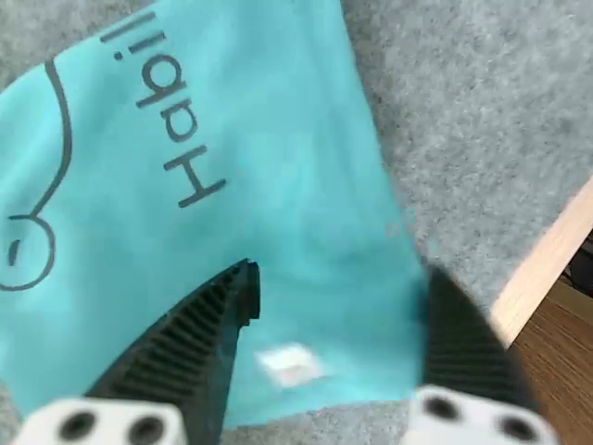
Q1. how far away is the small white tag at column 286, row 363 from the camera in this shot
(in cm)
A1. The depth is 15.7cm.

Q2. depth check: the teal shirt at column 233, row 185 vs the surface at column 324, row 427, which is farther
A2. The surface at column 324, row 427 is the more distant one.

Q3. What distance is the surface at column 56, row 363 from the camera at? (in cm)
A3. It's about 14.8cm away.

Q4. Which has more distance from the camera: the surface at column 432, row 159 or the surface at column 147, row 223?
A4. The farther one is the surface at column 432, row 159.

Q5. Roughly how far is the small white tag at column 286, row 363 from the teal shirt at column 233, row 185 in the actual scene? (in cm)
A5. Roughly 6.9cm in a straight line.

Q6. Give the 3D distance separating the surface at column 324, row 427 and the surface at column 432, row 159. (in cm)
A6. Straight line: 12.2cm.

